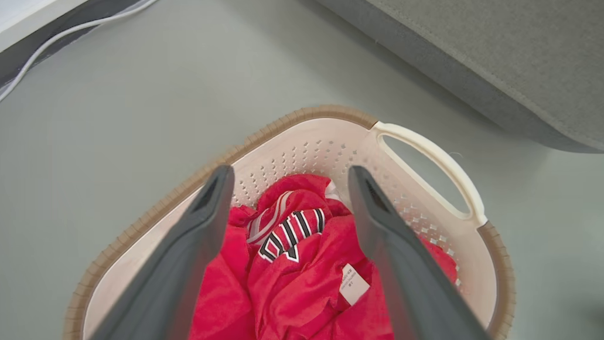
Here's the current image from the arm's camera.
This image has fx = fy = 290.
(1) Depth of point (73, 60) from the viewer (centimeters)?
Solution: 34.0
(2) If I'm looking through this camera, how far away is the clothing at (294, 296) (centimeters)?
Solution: 22.4
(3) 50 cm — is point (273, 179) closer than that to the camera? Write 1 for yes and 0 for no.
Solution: 1
